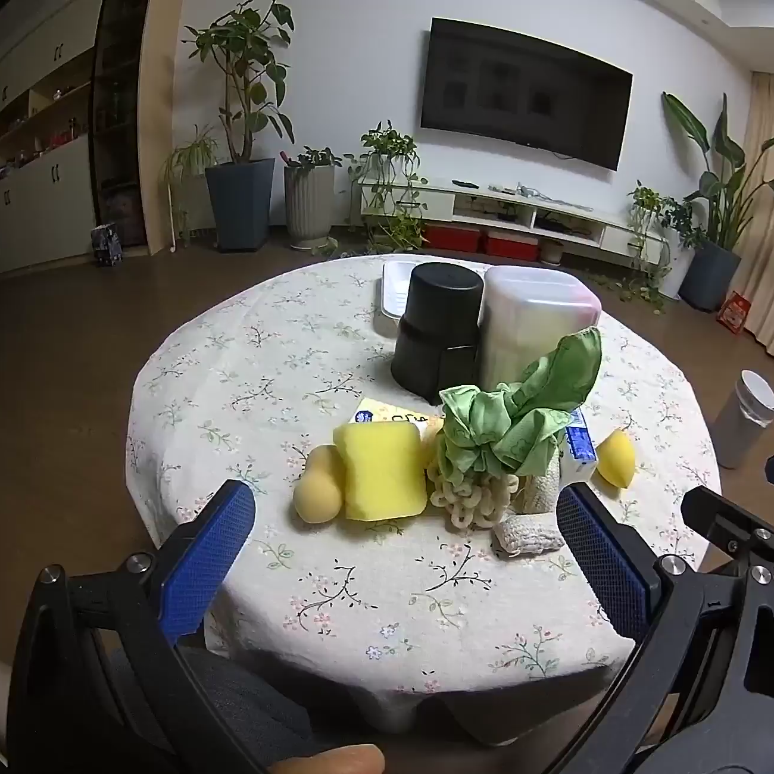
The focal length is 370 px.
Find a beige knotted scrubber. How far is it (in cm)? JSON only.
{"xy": [469, 497], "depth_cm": 23.9}
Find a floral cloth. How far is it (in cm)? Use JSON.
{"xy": [382, 602], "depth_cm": 20.1}
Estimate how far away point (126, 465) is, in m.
0.291
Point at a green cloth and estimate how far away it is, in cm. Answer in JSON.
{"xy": [517, 426], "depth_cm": 21.5}
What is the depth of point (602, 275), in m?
2.215
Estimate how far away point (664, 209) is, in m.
1.869
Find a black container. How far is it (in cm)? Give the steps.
Pixel: (440, 328)
Endpoints: (430, 404), (451, 263)
Apparent size = sqrt((451 - 430)^2 + (404 - 263)^2) = 143 px
True size: about 13.8 cm
Distance = focal length * true size / apparent size = 370 * 13.8 / 143 = 35.7 cm
